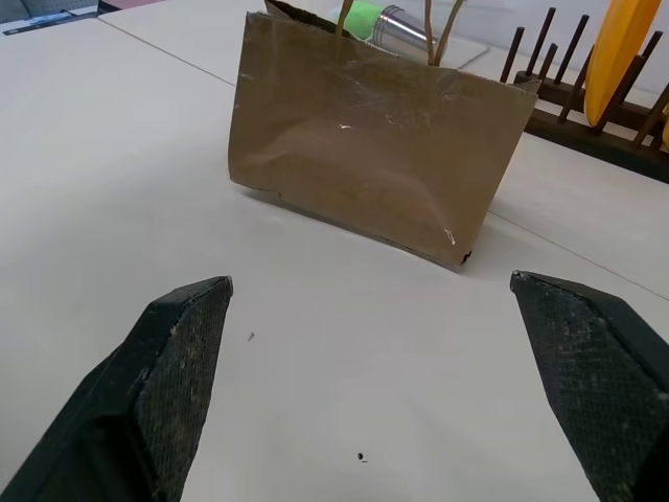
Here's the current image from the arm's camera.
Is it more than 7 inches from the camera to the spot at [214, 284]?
No.

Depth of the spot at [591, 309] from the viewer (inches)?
2.9 inches.

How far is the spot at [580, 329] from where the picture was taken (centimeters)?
7.5 centimeters.

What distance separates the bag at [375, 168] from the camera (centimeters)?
28.3 centimeters.

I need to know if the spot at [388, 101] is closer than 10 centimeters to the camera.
No.

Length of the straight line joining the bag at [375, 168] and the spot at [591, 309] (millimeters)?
220 millimeters.

